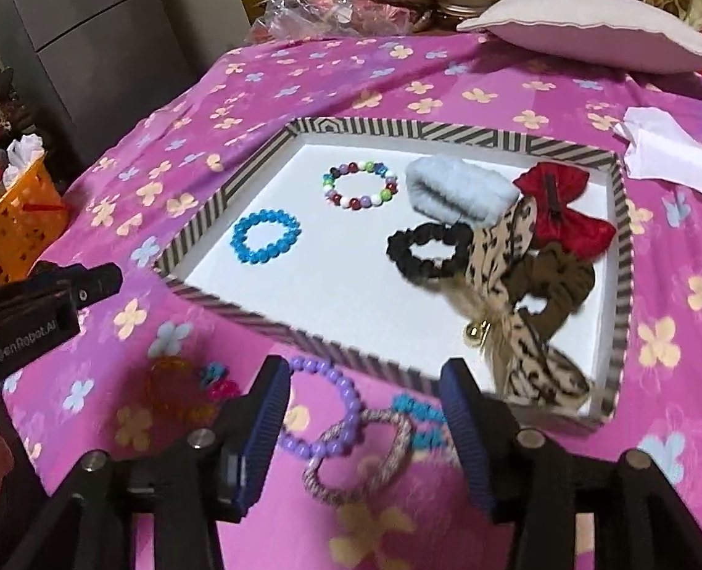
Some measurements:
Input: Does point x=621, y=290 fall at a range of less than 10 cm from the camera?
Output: No
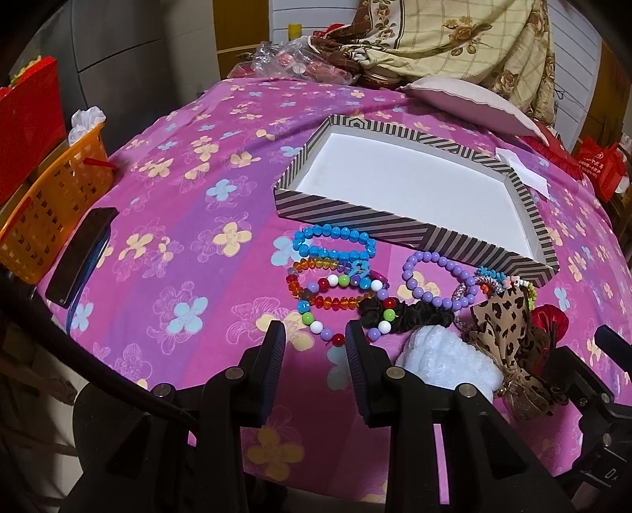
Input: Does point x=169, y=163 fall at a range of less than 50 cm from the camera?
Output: Yes
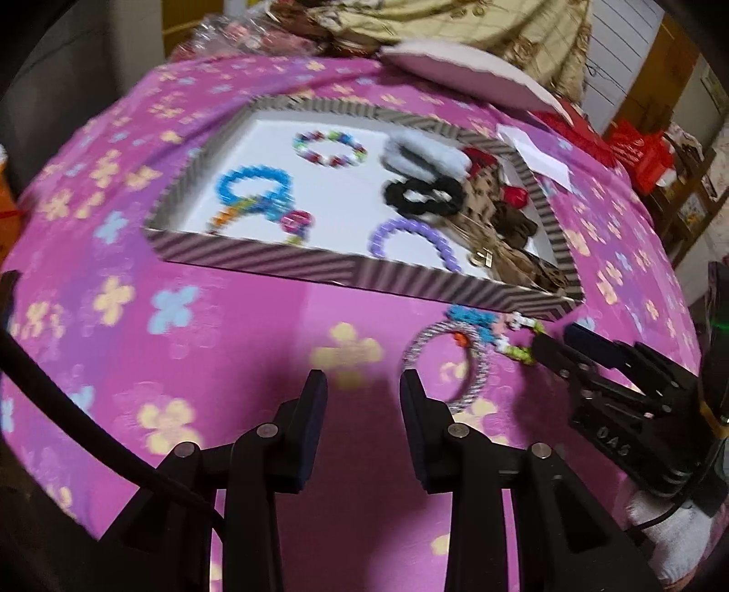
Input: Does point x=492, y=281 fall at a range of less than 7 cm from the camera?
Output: No
